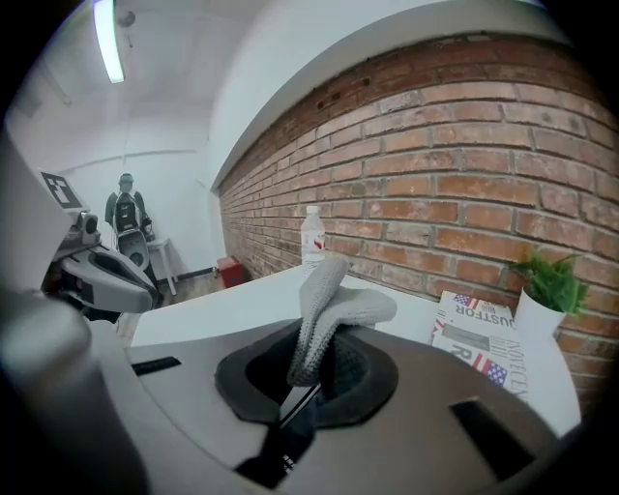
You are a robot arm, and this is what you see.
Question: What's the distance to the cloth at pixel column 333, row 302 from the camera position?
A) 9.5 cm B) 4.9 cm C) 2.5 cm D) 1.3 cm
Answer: A) 9.5 cm

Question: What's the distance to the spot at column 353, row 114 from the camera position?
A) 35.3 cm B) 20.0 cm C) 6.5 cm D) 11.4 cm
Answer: A) 35.3 cm

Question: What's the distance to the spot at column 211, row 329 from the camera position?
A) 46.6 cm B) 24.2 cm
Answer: B) 24.2 cm

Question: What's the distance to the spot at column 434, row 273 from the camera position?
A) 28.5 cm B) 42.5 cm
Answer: A) 28.5 cm

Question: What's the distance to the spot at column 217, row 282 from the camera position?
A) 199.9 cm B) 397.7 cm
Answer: A) 199.9 cm

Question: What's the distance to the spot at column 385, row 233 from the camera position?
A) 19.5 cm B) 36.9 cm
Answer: B) 36.9 cm

